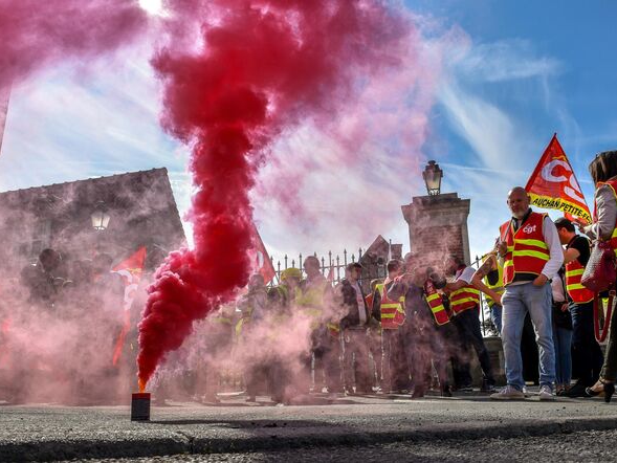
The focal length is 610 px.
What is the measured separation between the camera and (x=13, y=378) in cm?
785

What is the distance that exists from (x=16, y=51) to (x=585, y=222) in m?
8.36

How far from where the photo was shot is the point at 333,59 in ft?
18.3

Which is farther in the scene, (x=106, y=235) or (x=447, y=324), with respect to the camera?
(x=106, y=235)

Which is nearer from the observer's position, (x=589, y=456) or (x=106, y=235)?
(x=589, y=456)

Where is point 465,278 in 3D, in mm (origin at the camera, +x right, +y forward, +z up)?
(2087, 8121, -619)

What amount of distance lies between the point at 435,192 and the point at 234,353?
5292 mm

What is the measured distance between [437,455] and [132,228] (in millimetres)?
13839

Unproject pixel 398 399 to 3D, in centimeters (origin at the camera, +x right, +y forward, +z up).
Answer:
(106, 721, -198)

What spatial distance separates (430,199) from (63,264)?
6812 millimetres

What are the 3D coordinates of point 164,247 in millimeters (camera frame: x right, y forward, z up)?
(-3771, 16146, -427)

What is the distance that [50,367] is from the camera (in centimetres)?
806

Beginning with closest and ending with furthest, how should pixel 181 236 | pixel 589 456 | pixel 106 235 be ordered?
pixel 589 456 → pixel 106 235 → pixel 181 236

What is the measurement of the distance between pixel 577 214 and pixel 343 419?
7.35 m

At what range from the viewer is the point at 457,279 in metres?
8.32

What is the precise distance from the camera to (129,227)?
15199mm

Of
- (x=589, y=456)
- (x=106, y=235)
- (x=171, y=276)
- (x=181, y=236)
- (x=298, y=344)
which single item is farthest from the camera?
(x=181, y=236)

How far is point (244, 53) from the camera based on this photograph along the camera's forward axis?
17.3 feet

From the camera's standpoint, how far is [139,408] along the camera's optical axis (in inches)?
146

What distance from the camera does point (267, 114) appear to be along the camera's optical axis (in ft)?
18.0

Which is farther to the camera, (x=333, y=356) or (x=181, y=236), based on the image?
(x=181, y=236)

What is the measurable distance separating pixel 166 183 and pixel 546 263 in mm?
12087

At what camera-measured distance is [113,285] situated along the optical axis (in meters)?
8.36
